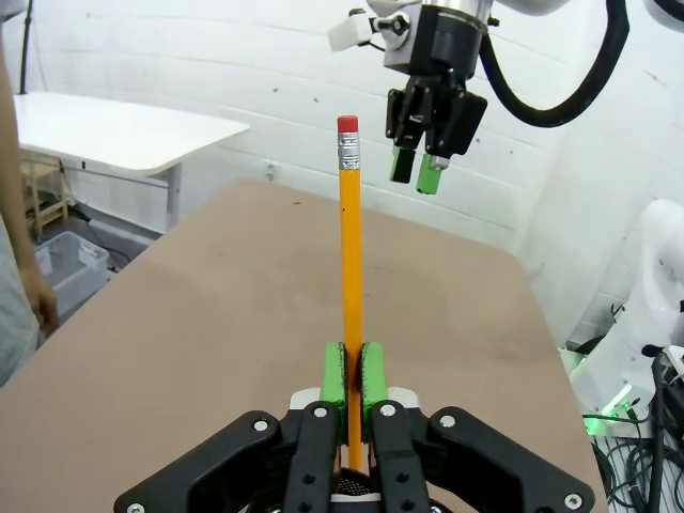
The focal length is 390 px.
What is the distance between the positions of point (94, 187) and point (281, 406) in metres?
2.094

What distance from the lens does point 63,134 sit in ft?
2.531

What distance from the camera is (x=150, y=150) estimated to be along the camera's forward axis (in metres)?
0.772

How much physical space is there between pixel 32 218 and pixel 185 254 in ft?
6.262

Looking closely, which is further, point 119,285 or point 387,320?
point 387,320

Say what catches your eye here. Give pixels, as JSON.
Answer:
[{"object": "pencil", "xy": [348, 278]}]

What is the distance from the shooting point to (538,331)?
527mm

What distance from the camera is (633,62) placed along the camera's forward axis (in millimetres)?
1076

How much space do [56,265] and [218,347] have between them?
1713 millimetres

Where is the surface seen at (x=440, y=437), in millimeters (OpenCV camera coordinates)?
(26, 46, 92)

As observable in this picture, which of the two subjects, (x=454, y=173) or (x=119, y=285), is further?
(x=454, y=173)

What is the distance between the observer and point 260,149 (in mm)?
1612

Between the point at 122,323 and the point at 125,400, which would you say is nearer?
the point at 125,400

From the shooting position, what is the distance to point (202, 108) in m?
1.548

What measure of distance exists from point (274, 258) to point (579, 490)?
0.496 metres

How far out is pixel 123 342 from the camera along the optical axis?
0.339m

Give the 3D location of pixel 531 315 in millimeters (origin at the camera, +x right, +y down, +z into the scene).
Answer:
(302, 86, 562)

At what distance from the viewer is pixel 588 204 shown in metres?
1.421
